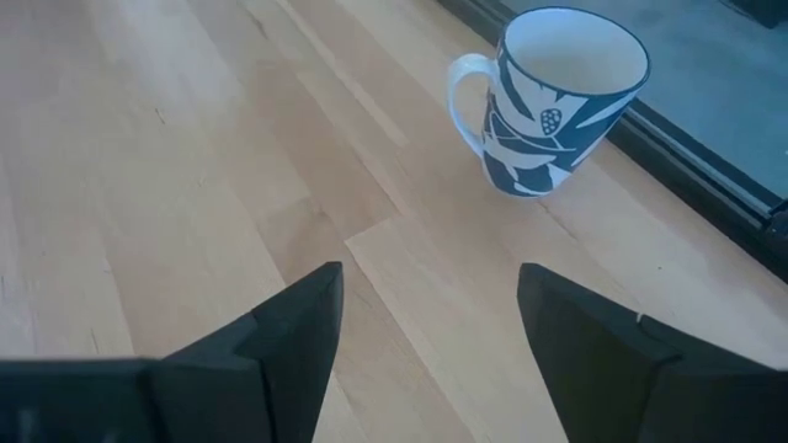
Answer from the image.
Q: How far must the end effector travel sideways and vertically to aim directly at the patterned mug? (in mm) Just the number. Positive means right and up.
A: (+79, +39)
